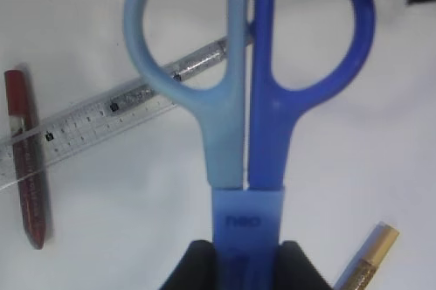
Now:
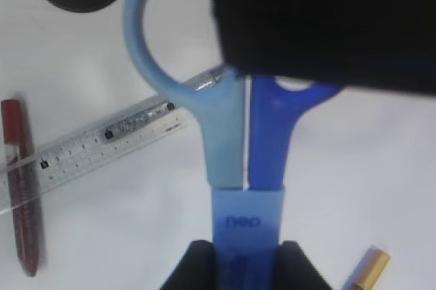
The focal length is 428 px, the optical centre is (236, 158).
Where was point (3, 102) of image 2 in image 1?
[6, 73]
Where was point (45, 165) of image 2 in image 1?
[50, 137]
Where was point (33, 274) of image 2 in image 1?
[40, 247]
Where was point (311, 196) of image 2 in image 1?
[320, 171]
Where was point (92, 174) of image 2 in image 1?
[97, 147]
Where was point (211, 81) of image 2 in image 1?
[219, 53]
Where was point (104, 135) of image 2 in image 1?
[109, 108]
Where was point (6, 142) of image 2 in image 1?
[10, 114]
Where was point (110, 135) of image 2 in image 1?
[116, 108]
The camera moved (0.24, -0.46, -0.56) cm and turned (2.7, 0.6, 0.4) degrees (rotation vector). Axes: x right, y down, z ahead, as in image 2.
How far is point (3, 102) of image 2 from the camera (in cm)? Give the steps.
In image 1: (6, 73)
Lens distortion: small
With the camera's turn undone = (6, 73) rotated by (-2.7, -0.6, -0.4) degrees = (2, 95)
Disparity in y = 95 - 102 = -7 px, too small to triangulate
Depth by eye: about 32.0 cm
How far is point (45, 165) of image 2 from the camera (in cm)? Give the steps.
In image 1: (50, 137)
Lens distortion: small
With the camera's turn undone = (50, 137) rotated by (-2.7, -0.6, -0.4) degrees = (45, 158)
Disparity in y = 158 - 165 = -7 px, too small to triangulate
Depth by eye: about 32.3 cm
